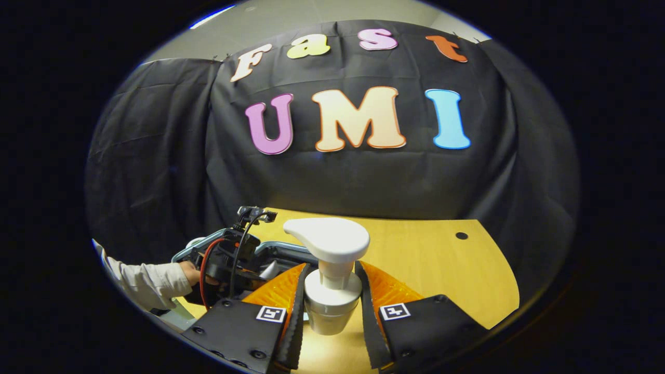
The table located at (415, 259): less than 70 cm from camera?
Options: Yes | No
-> Yes
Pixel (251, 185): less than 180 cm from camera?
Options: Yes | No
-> Yes
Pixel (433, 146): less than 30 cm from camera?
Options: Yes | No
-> No
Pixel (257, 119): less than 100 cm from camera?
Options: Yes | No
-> Yes
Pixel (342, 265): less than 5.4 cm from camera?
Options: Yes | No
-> No
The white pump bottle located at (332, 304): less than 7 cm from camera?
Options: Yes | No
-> No
